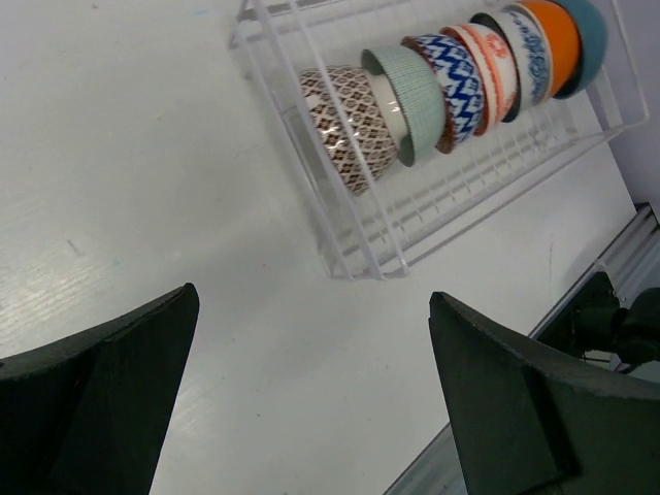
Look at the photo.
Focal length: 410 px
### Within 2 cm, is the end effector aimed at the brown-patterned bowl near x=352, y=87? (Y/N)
N

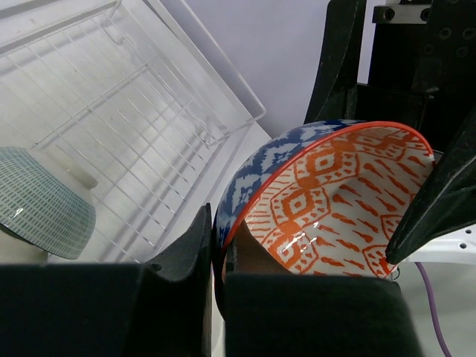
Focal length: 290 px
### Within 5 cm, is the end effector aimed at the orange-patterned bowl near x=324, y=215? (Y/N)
N

